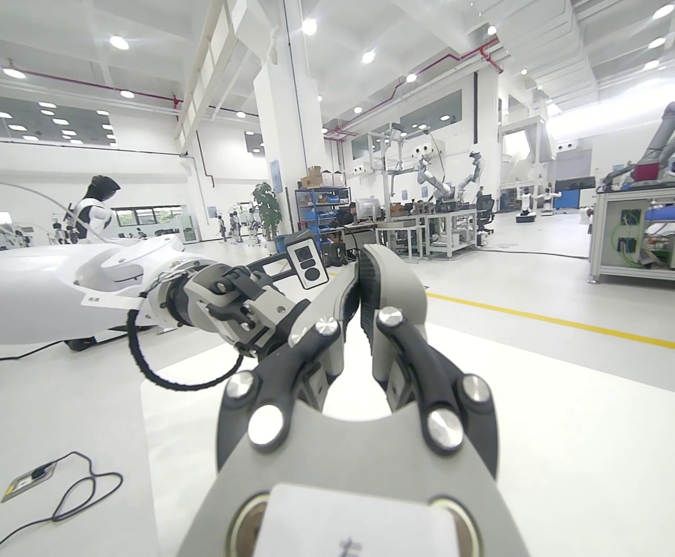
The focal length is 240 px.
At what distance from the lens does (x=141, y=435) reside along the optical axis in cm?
129.5

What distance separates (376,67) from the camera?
5.606 metres

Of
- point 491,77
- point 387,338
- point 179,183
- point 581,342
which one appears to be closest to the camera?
point 387,338

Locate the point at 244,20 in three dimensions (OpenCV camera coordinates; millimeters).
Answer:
(-1765, -3757, 3678)

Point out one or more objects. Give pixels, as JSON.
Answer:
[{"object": "ribbed black cable", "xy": [157, 379]}]

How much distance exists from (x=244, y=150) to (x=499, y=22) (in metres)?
6.648

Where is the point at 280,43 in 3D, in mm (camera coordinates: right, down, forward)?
(-1311, -3695, 4005)

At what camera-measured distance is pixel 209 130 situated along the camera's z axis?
6749mm

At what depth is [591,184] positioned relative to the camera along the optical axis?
575.2 cm

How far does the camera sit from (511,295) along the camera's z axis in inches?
92.79

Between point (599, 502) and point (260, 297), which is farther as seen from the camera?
point (599, 502)

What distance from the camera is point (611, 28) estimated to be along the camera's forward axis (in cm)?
436.6

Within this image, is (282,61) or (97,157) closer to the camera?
(282,61)

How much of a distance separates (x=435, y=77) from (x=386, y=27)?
215.0 centimetres

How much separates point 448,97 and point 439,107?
305mm

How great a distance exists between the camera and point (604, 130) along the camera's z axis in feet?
18.187

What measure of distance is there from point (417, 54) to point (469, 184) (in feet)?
11.261

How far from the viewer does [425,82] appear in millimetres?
6335
